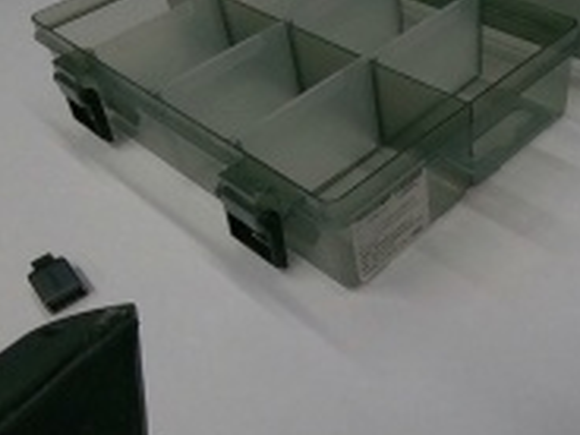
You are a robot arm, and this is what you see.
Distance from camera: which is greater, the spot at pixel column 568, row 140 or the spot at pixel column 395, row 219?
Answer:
The spot at pixel column 568, row 140.
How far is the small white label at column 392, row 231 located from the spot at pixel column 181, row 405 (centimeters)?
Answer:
Approx. 8.6cm.
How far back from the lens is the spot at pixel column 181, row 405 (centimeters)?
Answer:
Approx. 21.2cm.
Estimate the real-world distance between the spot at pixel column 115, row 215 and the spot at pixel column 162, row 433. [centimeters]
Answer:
Approx. 10.6cm.
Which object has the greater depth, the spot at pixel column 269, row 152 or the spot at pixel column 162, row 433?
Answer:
The spot at pixel column 269, row 152.
